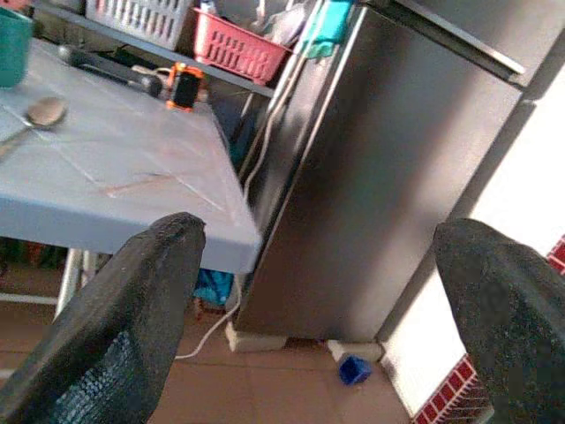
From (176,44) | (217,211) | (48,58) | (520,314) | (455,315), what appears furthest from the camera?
(176,44)

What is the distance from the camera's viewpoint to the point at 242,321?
1127mm

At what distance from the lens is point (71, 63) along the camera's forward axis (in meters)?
0.735

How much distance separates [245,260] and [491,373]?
31.8cm

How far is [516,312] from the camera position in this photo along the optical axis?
67 millimetres

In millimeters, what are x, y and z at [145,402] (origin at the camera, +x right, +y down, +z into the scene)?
(-27, 38, 68)

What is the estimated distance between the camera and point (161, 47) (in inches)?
36.72

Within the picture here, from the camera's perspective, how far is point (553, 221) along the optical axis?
0.943m

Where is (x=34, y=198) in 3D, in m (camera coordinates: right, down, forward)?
(-0.211, -0.007, 0.300)

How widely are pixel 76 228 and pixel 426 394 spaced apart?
4.065 feet

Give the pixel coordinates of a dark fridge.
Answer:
[388, 177]

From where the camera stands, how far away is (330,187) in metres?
0.986

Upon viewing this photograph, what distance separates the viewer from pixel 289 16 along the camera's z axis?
3.326 feet

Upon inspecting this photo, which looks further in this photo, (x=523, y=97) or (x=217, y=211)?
(x=523, y=97)

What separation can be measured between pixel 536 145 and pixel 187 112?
0.974m

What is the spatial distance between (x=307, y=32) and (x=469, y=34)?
1.365 feet

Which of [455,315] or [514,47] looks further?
[514,47]

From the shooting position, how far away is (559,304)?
6.2 cm
